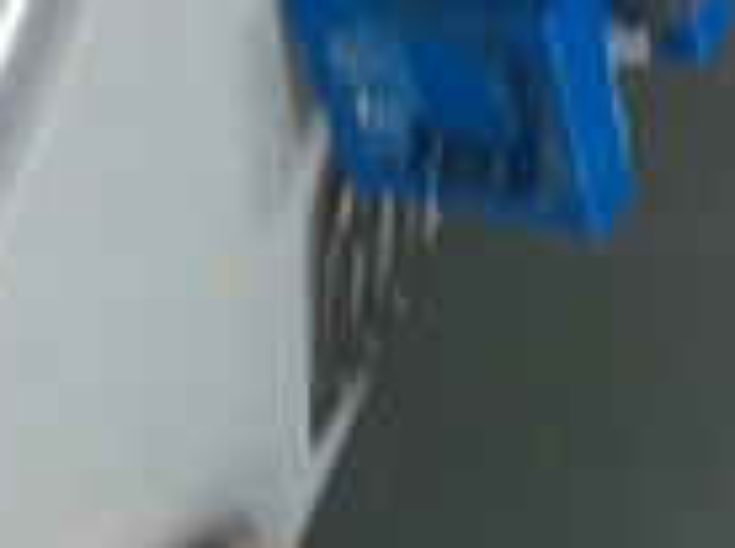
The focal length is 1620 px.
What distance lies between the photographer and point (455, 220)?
49.6 centimetres

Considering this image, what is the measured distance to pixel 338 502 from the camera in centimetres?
49.5

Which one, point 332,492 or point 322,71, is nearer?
point 322,71

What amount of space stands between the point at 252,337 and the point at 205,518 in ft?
0.118

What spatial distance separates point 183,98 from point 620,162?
0.193ft

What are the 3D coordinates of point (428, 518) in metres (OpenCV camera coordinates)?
(0.018, 0.073, 0.486)

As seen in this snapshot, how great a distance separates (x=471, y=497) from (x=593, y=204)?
0.281 metres

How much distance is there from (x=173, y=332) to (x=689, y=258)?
0.903ft

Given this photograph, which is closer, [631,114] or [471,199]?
[471,199]

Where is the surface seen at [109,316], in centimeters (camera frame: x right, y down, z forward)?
(-3.2, 0.5, 20.7)

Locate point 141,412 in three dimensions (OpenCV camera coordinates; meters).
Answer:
(-0.031, 0.019, 0.229)

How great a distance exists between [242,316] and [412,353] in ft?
0.805

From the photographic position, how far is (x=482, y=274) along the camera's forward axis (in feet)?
1.611

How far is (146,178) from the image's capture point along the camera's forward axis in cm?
20.1

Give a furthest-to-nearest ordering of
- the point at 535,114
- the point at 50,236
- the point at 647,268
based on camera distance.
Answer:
1. the point at 647,268
2. the point at 535,114
3. the point at 50,236

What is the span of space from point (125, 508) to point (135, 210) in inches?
2.19

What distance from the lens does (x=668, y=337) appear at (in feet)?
1.552

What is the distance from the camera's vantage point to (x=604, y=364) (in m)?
0.477

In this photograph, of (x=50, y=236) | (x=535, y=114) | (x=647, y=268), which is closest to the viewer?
(x=50, y=236)

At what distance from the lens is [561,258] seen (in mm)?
485

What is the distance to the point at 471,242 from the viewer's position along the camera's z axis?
0.493m

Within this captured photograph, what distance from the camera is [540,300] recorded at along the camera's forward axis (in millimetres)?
485

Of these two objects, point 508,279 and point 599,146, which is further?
point 508,279
